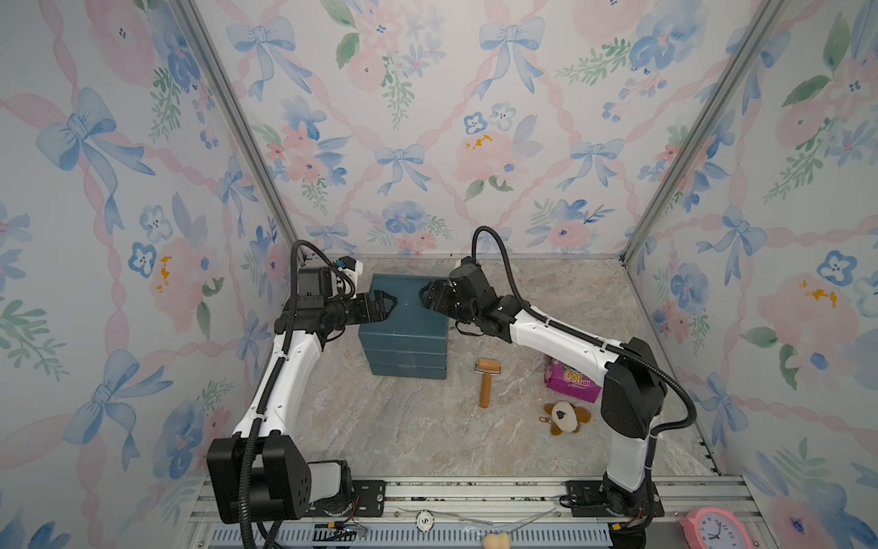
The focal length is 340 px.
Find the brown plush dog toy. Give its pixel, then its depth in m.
(565, 418), 0.842 m
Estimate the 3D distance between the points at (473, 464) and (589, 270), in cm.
76.8
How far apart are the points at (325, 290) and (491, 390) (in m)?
0.522
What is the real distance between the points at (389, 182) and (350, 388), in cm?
61.7
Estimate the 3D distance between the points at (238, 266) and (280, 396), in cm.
59.6
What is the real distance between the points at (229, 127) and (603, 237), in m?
1.188
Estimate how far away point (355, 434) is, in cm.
85.1
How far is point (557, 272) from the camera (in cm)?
119.9
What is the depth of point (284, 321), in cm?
56.6
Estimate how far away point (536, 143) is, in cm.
95.5
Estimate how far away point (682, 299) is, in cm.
99.0
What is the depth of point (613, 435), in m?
0.577
